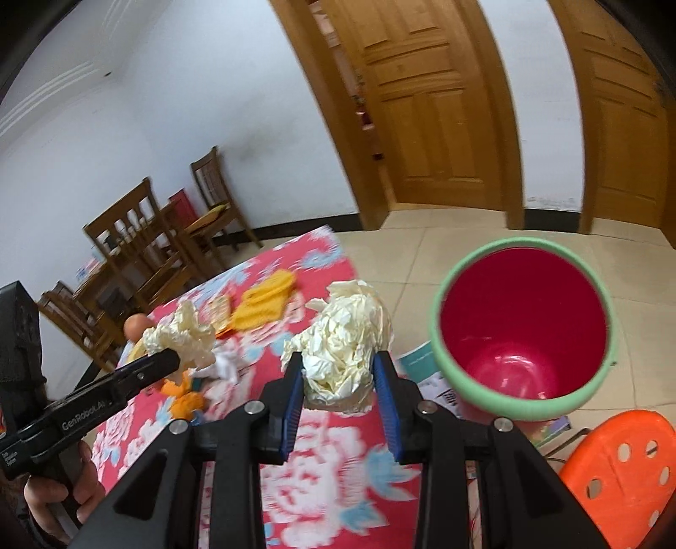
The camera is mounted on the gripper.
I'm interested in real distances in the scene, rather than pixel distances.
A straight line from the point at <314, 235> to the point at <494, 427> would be 491 mm long.
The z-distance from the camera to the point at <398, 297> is 1091 mm.
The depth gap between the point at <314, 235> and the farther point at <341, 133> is 688 mm.
